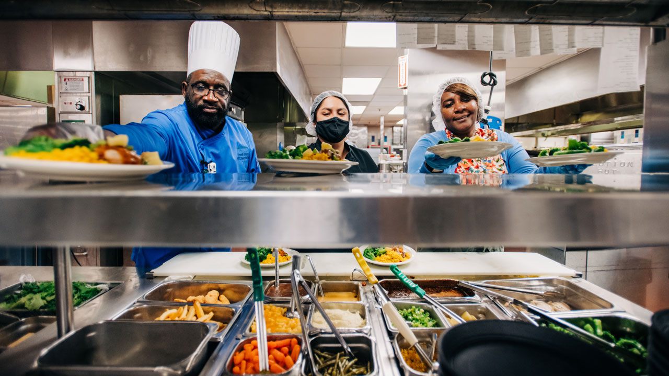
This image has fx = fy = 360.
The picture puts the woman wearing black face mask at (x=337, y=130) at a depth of 155.9 cm.
